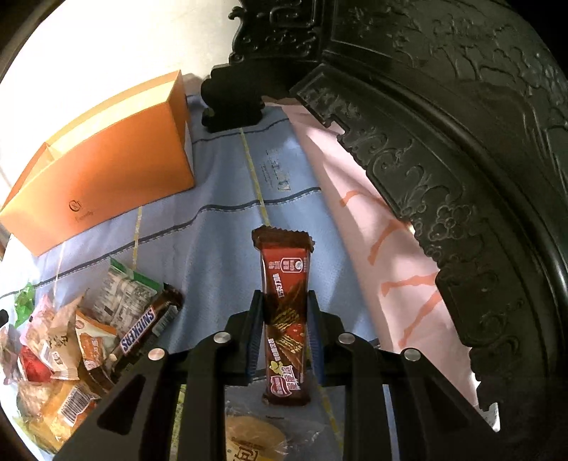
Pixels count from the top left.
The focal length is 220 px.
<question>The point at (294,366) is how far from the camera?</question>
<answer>0.113 metres</answer>
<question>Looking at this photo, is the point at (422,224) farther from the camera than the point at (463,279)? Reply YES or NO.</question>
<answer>YES</answer>
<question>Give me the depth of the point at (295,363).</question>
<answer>0.113 metres</answer>
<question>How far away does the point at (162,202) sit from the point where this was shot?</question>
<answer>0.233 metres</answer>
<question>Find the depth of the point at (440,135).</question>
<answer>0.133 metres</answer>
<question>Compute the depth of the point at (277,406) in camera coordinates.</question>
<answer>0.126 metres</answer>
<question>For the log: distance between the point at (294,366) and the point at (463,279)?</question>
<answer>0.124 metres</answer>
